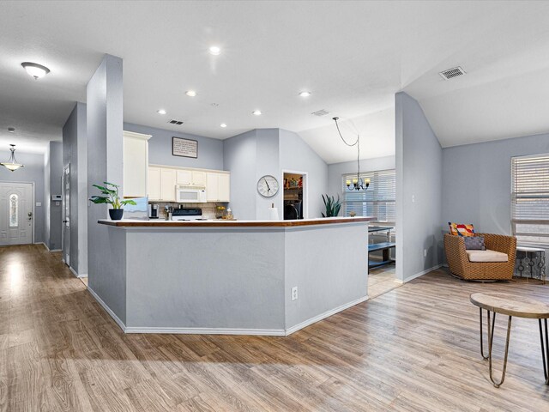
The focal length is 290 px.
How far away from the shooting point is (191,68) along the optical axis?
357cm

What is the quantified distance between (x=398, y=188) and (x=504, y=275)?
6.86 feet

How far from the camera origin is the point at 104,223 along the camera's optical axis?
2.95 m

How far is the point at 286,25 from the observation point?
272 cm

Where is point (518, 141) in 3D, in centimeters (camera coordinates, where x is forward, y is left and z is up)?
(491, -409, 109)

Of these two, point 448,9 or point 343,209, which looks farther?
point 343,209

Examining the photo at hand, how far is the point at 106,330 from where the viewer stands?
2.75 m

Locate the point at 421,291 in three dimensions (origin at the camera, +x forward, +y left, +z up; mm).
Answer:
(4020, -2016, -1170)

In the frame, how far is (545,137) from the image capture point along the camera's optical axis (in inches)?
184

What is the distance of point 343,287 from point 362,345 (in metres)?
0.90

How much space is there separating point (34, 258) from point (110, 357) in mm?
5897

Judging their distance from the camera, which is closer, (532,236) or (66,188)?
(532,236)

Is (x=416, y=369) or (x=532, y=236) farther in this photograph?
(x=532, y=236)

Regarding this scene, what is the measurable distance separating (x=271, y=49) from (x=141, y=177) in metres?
2.84

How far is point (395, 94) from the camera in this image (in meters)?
4.55

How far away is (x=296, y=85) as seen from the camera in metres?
4.14

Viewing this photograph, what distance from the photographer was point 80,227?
4758 millimetres

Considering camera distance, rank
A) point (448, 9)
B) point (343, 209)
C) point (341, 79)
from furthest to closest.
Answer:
point (343, 209) > point (341, 79) > point (448, 9)

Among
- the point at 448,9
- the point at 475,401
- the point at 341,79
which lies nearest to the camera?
the point at 475,401

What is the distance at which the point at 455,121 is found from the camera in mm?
4988

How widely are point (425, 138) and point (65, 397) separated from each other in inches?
223

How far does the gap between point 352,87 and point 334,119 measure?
5.25 feet

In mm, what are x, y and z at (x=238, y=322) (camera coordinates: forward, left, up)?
(2656, 330, -1053)
